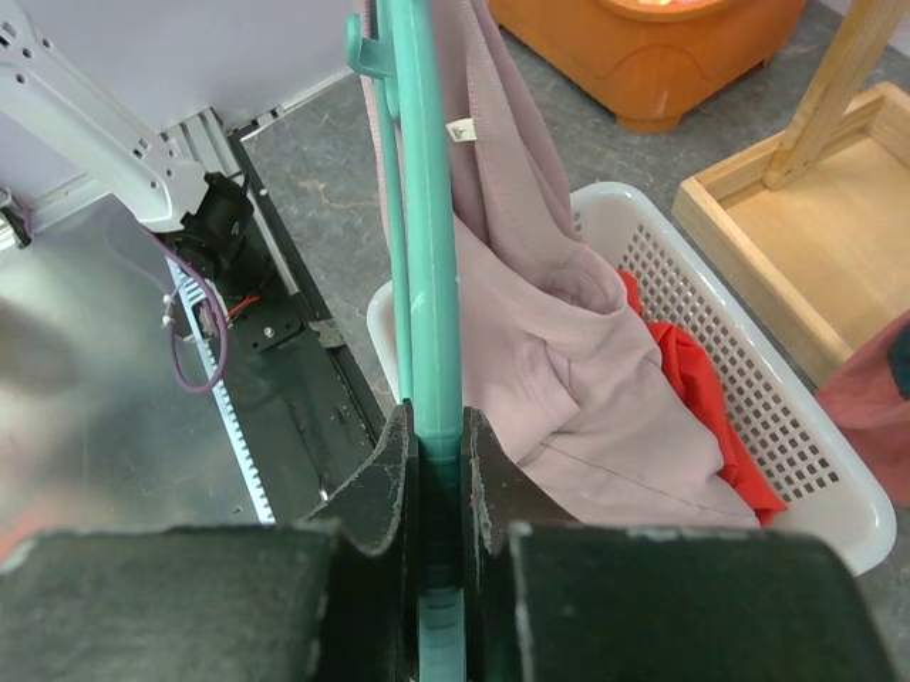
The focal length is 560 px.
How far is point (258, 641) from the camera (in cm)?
3.0
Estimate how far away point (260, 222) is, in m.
0.680
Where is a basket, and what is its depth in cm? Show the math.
Pixel: (835, 500)
Edge pixels: (594, 185), (870, 567)
Apparent size = √((870 − 594)² + (567 − 185)²) = 471 px
True size ≈ 34.3 cm
Depth = focal length × true size ÷ apparent size = 560 × 34.3 ÷ 471 = 40.8 cm
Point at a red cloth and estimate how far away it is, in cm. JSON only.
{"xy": [687, 368], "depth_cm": 43.4}
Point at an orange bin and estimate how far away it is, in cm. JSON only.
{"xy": [649, 57], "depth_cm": 53.3}
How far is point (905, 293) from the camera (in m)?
0.506
